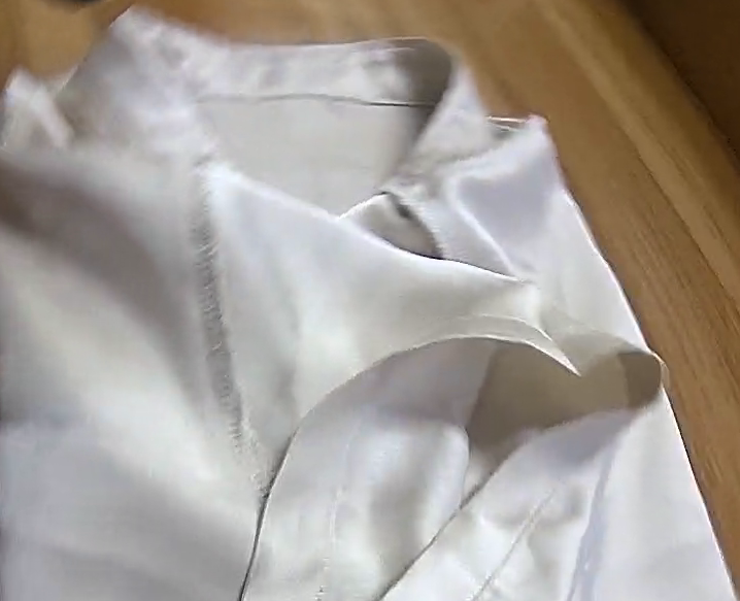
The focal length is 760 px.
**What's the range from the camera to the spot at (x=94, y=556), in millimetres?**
Close to 169 millimetres.

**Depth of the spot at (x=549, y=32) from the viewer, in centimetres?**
It's about 42.1 centimetres away.

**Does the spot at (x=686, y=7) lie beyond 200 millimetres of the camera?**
yes

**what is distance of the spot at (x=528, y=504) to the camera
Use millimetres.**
Close to 171 millimetres.

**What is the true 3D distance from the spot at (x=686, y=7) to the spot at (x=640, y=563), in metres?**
About 0.413 metres.

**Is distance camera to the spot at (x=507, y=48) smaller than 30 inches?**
yes

